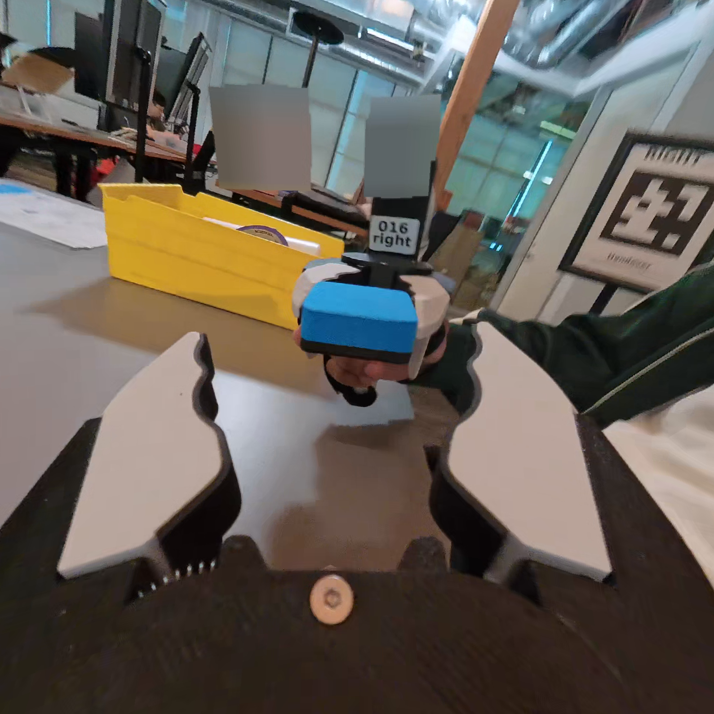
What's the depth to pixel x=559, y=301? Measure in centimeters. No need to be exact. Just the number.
300
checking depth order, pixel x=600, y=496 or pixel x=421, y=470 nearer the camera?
pixel x=600, y=496
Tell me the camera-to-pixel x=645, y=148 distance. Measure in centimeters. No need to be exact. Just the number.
79
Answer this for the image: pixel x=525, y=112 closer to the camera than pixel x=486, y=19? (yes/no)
No.
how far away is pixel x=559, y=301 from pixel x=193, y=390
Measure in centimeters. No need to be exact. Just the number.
338
